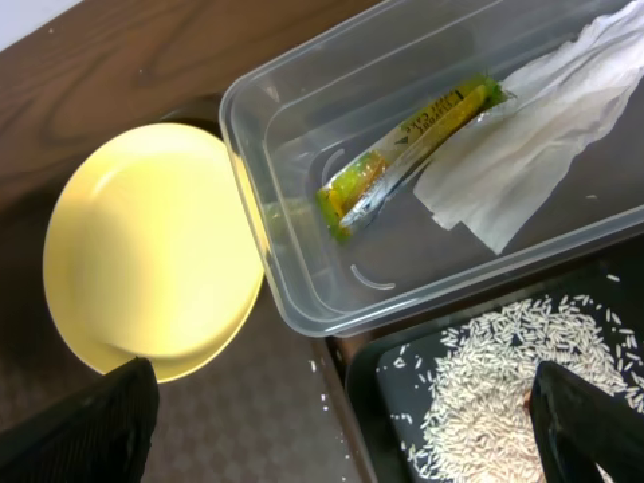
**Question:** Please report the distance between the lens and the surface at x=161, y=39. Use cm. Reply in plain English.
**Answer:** From the viewpoint of this photo, the surface at x=161, y=39 is 36.4 cm away.

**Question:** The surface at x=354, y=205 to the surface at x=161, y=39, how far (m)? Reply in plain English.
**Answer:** The vector from the surface at x=354, y=205 to the surface at x=161, y=39 has a length of 0.232 m.

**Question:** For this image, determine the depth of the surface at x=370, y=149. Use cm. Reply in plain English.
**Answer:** Along the camera's viewing axis, the surface at x=370, y=149 is 27.6 cm out.

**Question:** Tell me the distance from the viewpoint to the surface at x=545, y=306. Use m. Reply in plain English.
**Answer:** The surface at x=545, y=306 is at a depth of 0.249 m.

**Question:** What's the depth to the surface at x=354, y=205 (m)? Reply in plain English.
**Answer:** The camera is separated from the surface at x=354, y=205 by 0.270 m.

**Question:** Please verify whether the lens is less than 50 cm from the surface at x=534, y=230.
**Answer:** yes

